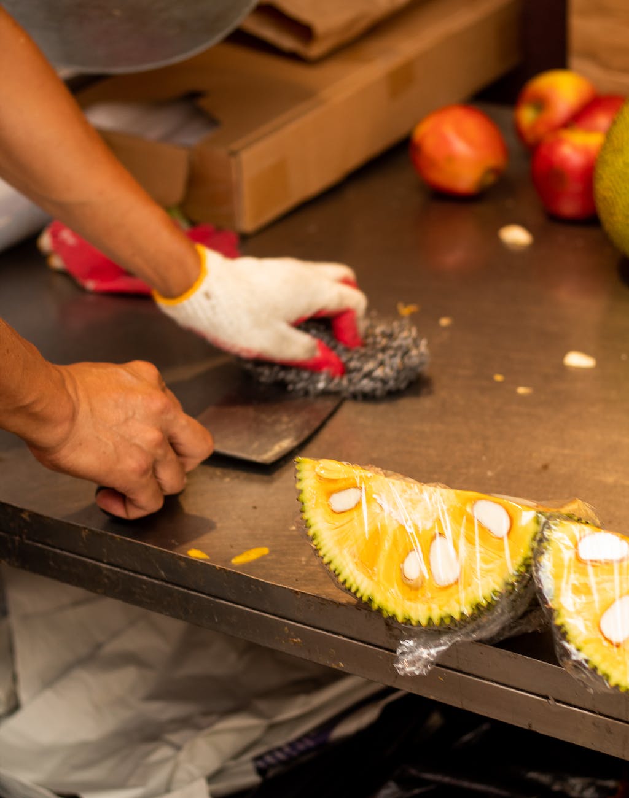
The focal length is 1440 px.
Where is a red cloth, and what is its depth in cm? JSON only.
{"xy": [109, 271], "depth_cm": 127.0}
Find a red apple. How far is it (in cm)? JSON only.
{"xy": [458, 150], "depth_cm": 133.5}
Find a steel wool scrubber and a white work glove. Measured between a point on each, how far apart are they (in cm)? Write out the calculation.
Steel wool scrubber: at (361, 364), depth: about 109.3 cm
White work glove: at (271, 308), depth: about 108.4 cm
Gap across the image: about 8.0 cm
Depth gap = 109.3 - 108.4 = 0.9 cm
Total distance = sqrt(gap across the image^2 + depth gap^2) = sqrt(8.0^2 + 0.9^2) = 8.1 cm
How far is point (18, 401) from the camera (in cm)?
91.5
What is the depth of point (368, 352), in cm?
110.6
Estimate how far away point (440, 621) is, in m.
0.838
